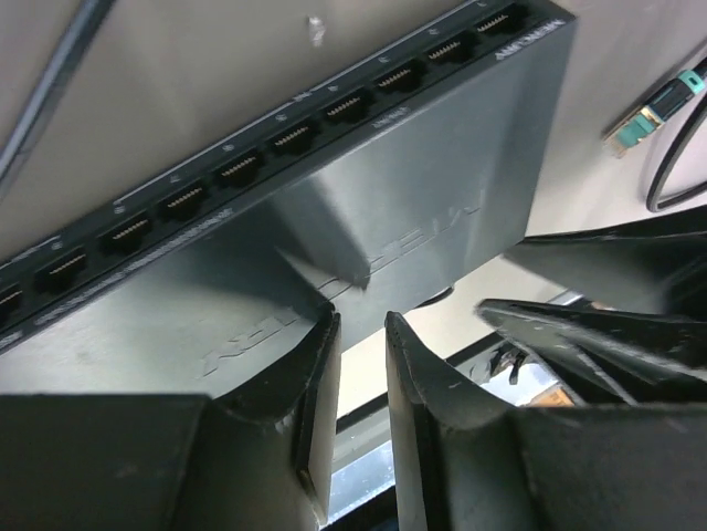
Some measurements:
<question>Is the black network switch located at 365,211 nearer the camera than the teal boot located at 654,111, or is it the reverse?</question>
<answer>The black network switch is closer.</answer>
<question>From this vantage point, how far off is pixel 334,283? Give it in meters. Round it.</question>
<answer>0.13m from the camera.</answer>
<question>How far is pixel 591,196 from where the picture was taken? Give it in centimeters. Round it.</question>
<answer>Estimated at 26cm.</answer>
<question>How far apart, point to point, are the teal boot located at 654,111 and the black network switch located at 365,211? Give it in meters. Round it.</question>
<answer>~0.17m</answer>
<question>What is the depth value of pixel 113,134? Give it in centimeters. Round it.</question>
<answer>9cm.</answer>
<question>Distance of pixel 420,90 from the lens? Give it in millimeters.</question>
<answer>Roughly 97mm.</answer>
